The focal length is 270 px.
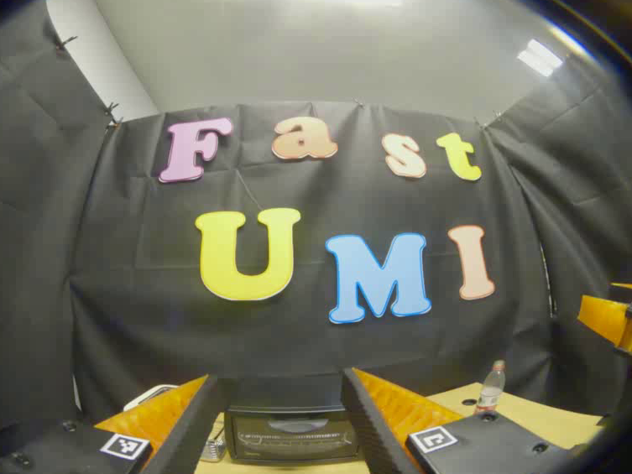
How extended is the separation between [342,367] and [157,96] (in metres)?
3.030

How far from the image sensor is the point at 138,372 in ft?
2.176

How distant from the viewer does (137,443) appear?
0.046 m

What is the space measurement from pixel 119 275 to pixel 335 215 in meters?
0.798

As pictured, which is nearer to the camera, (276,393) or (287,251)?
(276,393)

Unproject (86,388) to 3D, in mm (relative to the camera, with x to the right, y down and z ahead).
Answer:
(-849, 654, 574)

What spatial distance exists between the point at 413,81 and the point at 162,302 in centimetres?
255.0

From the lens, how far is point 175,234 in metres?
0.834

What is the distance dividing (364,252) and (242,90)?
2.210 m

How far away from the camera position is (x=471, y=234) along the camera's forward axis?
0.982 meters

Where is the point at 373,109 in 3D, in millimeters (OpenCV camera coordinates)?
(318, -733, 1206)

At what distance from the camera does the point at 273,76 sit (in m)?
2.009

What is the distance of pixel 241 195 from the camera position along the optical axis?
93.1 cm

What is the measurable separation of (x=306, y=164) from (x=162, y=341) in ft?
2.937

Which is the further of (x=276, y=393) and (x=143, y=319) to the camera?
(x=143, y=319)

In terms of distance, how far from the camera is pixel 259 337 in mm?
766

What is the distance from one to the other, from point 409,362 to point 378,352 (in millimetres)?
129

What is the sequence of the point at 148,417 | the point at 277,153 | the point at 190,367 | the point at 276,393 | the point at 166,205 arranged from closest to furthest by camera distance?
the point at 148,417 → the point at 276,393 → the point at 190,367 → the point at 166,205 → the point at 277,153

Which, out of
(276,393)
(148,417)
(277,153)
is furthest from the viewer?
(277,153)

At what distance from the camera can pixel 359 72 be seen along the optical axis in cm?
190.4

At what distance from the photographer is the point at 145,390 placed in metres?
0.655

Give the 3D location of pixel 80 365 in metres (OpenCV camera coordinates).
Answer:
(-0.843, 0.529, 0.586)
